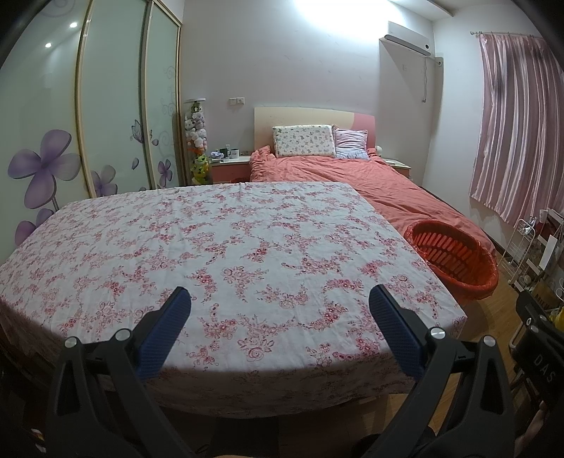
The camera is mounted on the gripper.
Prompt: From the camera's viewpoint, is the bed at 370,183 closer in than the nightstand at 231,168? Format: JSON
Response: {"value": true}

Prompt: does the trash basket at 455,257 sit closer to the lens than the table at 226,247 does
Format: JSON
Response: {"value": false}

Prompt: Need the closer of pixel 146,358 and pixel 333,284 to the camera. Format: JSON
Response: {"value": "pixel 146,358"}

Prompt: Let me know the depth of pixel 241,240. (Unit: inches) Format: JSON
Response: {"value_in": 16}

Prompt: Which one's nearer, pixel 231,118 or pixel 383,350? Format: JSON
Response: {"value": "pixel 383,350"}

Prompt: For pixel 233,279 and pixel 194,366, how much farther from the camera is the first? (Unit: inches) Format: JSON
Response: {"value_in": 5}

